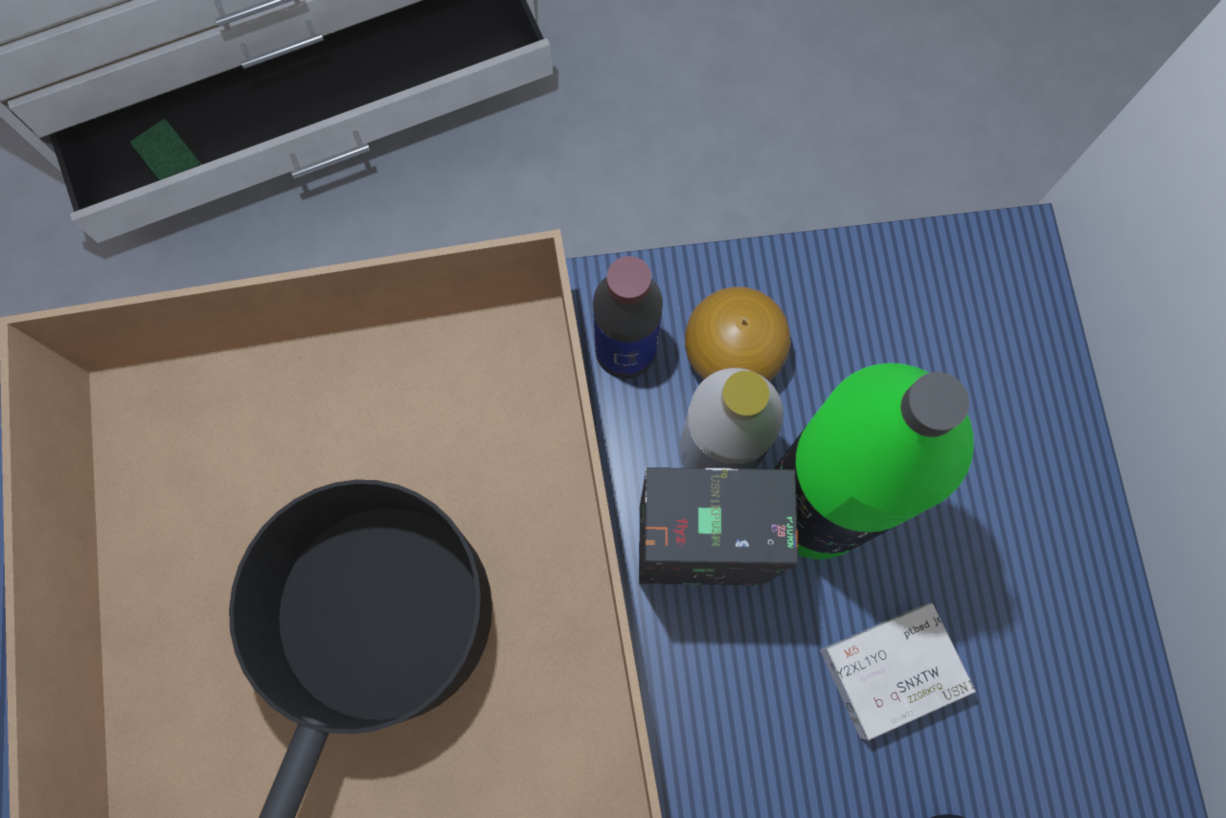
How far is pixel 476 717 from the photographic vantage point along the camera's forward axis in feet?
2.510

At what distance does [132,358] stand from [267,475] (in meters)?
0.146

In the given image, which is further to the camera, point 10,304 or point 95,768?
point 10,304

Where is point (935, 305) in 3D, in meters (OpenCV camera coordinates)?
(0.268, -0.087, 0.852)

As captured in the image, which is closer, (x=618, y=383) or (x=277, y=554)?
(x=277, y=554)

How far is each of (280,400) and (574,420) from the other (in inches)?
9.38

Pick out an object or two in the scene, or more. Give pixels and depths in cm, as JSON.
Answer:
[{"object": "bottle", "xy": [626, 318], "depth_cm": 71.4}]

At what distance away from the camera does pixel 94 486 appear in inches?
31.85

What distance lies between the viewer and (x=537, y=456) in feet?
2.677

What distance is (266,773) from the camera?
75.5cm

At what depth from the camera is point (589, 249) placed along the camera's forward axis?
1611mm

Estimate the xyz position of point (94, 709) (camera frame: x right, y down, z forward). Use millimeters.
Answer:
(-381, 221, 752)

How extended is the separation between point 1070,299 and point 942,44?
3.314ft

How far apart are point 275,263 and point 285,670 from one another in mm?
989

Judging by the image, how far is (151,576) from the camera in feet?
2.596

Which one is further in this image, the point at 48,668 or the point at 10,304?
the point at 10,304

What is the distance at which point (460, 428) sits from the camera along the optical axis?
0.822m

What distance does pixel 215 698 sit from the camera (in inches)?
30.25
